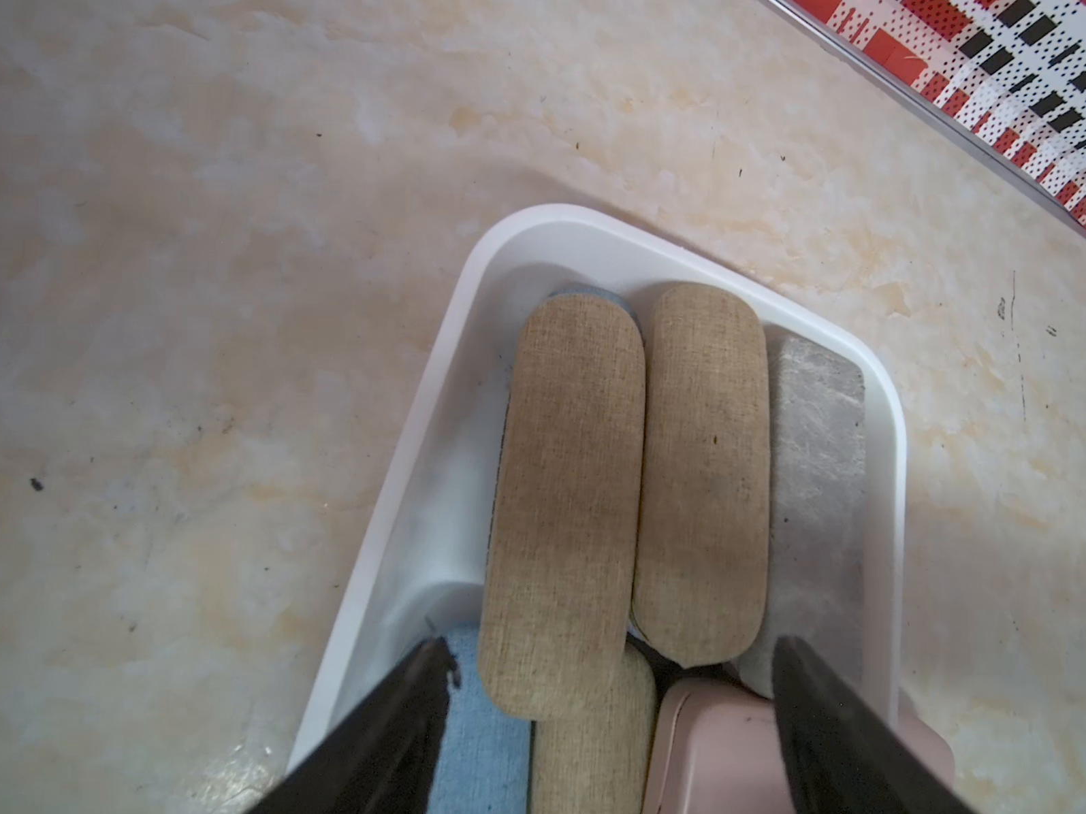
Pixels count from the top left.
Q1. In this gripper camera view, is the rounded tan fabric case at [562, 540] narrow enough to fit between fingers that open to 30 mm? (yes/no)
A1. No.

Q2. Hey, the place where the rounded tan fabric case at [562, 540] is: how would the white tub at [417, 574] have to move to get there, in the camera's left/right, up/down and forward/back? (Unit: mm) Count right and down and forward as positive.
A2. (73, -27, -42)

